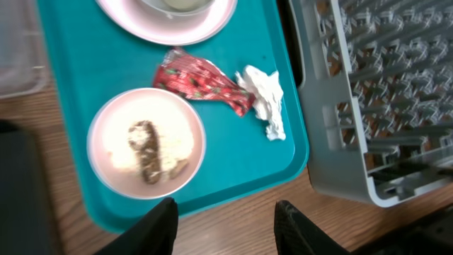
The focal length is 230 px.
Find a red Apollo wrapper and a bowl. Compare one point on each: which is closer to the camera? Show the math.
Red Apollo wrapper: at (189, 76), depth ~ 28.6 cm
Bowl: at (124, 183), depth ~ 25.1 cm
Compare the depths: 25.1 < 28.6
Closer: bowl
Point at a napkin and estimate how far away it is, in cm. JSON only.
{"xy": [262, 84], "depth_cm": 29.7}
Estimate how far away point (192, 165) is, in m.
0.275
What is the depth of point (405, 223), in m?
0.412
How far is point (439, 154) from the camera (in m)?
0.385
